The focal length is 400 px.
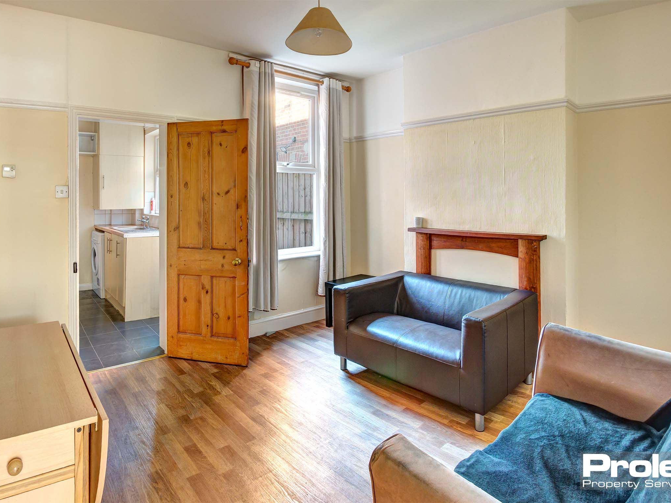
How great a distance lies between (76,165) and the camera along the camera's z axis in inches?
124

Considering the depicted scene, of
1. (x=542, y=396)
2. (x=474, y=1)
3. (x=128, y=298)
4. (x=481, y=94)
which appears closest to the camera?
(x=542, y=396)

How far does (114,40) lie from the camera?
3240 millimetres

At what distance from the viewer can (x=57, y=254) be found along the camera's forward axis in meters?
3.12

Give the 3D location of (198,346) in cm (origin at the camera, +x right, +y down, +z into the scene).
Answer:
(-120, 84, 351)

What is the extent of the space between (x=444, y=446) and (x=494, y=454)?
888 mm

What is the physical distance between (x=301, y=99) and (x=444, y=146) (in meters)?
1.85

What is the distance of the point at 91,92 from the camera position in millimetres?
3158

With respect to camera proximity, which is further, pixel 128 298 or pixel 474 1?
pixel 128 298

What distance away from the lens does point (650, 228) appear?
2.88 metres

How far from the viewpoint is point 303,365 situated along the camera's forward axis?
134 inches

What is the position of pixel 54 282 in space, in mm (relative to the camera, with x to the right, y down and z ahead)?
(-2177, 238, 3116)

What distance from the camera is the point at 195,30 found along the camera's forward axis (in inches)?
130

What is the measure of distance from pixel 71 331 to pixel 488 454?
3.20 metres

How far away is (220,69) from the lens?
148 inches

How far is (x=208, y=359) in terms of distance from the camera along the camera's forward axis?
3.48 meters

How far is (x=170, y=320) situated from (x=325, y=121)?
263cm

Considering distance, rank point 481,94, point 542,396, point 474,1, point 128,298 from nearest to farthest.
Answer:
1. point 542,396
2. point 474,1
3. point 481,94
4. point 128,298

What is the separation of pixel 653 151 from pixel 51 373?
3910 millimetres

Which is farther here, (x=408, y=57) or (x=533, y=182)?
(x=408, y=57)

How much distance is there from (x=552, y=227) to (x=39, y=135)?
3.94 m

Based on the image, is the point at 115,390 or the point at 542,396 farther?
the point at 115,390

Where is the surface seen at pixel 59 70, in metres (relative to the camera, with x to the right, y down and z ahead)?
(-2.08, -1.37, 3.03)
